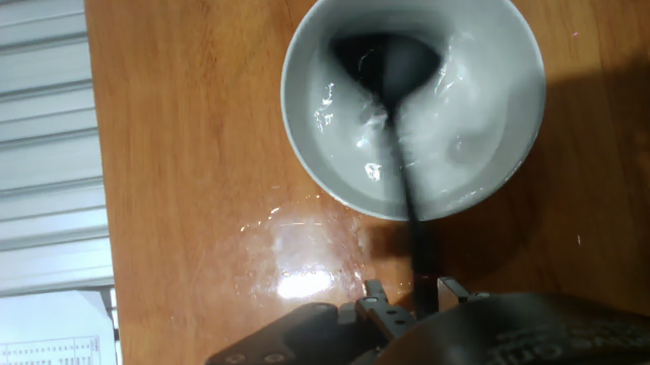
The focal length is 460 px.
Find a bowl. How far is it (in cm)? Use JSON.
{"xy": [470, 117], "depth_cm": 37.2}
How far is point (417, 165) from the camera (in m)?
0.37
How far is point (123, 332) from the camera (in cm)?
40.0
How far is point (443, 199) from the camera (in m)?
0.35
